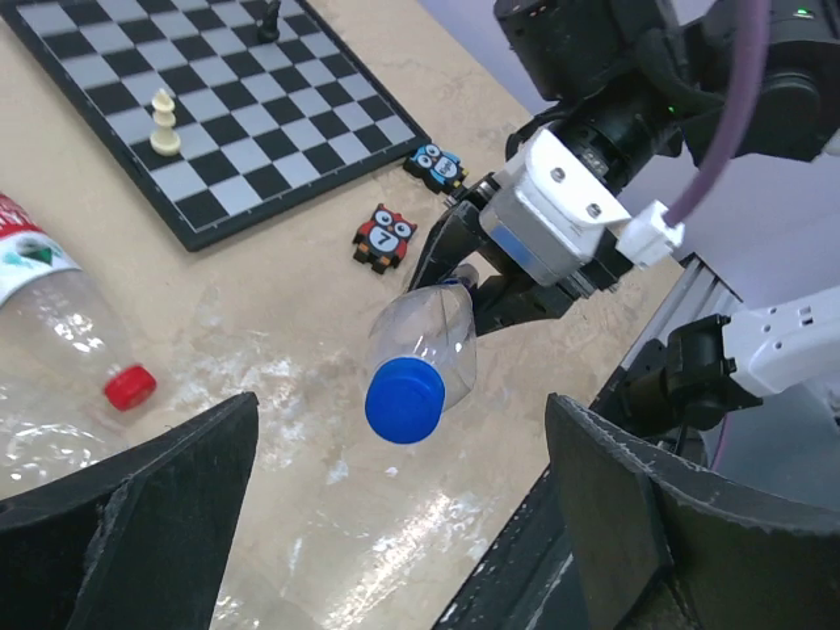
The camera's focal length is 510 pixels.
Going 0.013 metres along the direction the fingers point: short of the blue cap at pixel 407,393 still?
Yes.

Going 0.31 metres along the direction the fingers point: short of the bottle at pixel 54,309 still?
No.

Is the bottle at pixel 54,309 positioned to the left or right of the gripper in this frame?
left

